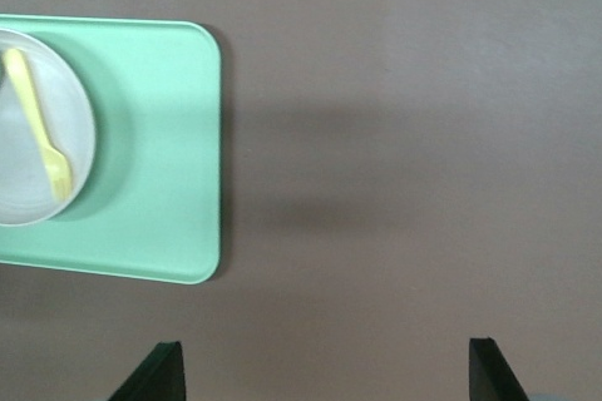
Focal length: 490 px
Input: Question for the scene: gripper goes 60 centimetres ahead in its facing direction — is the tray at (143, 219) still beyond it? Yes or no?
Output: No.
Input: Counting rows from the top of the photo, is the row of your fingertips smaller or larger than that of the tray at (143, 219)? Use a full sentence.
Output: The row number is larger for the fingertips.
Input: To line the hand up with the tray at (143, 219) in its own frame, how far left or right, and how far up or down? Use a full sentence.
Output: The in-plane displacement from the gripper axis to the tray at (143, 219) amounts to 21.3 centimetres to the left and 3.2 centimetres down.
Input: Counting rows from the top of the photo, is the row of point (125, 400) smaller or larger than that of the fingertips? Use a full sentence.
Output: The row number is larger for point (125, 400).
